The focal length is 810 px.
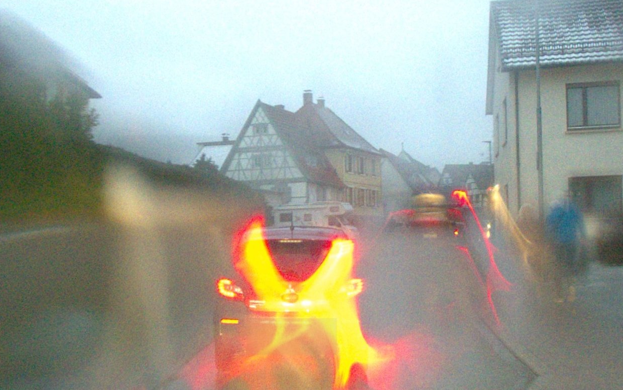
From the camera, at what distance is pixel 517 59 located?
2580cm

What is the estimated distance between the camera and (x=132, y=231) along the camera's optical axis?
2186 cm

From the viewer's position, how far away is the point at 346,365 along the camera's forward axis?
25.0 ft

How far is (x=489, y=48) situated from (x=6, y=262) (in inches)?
828

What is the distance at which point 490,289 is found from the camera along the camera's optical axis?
18.2 meters

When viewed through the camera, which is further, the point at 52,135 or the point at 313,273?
the point at 52,135

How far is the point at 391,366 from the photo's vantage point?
8.90 meters

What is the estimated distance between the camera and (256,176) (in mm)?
65494

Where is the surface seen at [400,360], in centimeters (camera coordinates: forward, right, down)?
(925, 102, 180)

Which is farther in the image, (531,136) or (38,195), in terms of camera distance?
(531,136)

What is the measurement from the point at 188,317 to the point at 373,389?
73.3 inches

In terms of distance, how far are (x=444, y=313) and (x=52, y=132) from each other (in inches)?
352

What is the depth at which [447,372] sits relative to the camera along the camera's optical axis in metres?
8.44

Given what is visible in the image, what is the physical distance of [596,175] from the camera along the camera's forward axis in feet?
82.3

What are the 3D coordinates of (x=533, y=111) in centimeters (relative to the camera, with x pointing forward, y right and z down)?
(2553, 692, -246)

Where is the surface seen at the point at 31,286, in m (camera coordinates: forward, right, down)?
(16.86, -5.90, 1.83)

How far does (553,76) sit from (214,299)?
2014 cm

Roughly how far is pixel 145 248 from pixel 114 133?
12.8ft

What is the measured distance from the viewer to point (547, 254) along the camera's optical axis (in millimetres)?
14245

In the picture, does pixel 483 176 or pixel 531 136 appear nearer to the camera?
pixel 531 136

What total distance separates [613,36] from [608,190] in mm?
4641

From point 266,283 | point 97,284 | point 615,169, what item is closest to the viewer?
point 266,283

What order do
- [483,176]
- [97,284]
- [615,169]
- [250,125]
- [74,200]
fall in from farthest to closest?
[250,125]
[483,176]
[615,169]
[97,284]
[74,200]
